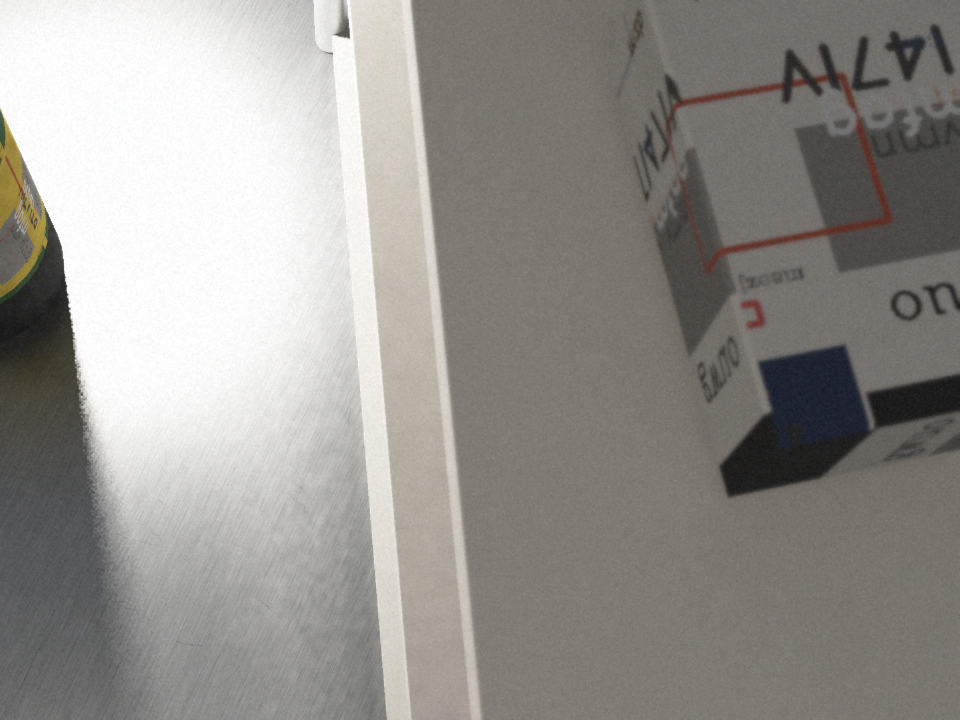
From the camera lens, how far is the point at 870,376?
0.208 m

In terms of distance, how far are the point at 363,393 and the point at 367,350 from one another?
0.066 feet

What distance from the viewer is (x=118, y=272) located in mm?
731

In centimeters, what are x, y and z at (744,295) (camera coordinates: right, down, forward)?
(3.5, -0.8, 21.1)

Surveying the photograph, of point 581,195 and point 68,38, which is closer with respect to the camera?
point 581,195

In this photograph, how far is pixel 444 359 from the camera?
237 mm

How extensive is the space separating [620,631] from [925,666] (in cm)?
4.4

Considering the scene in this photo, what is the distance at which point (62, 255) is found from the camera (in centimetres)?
72.8

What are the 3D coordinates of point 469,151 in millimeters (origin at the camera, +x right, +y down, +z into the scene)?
(-2, -32, 245)

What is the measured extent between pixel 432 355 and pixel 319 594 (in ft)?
0.815

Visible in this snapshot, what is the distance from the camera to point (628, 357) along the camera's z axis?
0.777ft

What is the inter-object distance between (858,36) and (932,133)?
0.68 inches

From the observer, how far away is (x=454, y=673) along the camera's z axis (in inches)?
17.47

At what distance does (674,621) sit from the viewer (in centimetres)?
22.5

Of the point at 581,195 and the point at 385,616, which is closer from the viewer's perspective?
the point at 581,195

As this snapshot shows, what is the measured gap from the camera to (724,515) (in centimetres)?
23.1

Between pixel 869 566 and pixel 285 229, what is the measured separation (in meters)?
0.542

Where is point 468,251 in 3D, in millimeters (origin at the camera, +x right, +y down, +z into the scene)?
(-2, -16, 240)

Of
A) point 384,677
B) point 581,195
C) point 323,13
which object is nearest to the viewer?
point 581,195

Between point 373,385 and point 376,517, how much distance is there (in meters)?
0.059

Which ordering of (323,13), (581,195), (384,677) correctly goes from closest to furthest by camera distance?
(581,195) < (384,677) < (323,13)

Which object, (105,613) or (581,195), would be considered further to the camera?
(105,613)

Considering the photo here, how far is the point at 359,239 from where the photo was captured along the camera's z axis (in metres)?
0.725
